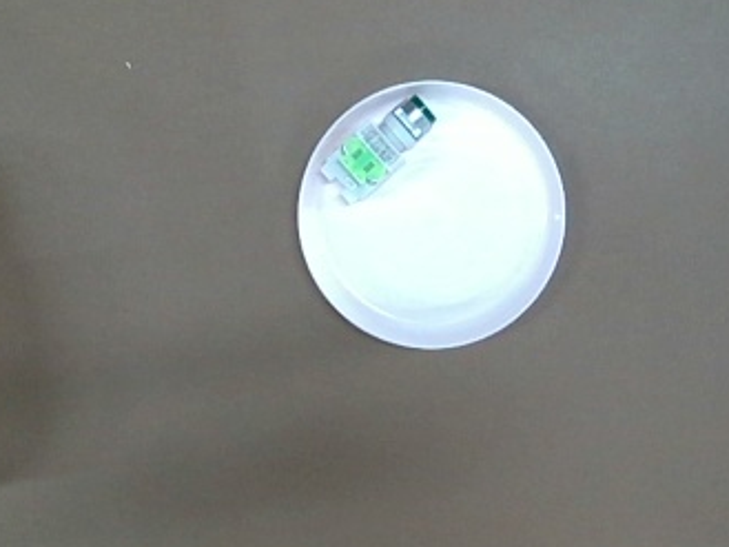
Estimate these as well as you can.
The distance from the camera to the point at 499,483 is 0.622 meters.
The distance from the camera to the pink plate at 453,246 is 0.605 meters.
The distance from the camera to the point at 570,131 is 0.593 meters.
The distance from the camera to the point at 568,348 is 0.608 meters.
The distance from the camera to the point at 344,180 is 0.590 meters.
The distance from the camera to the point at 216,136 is 0.616 meters.
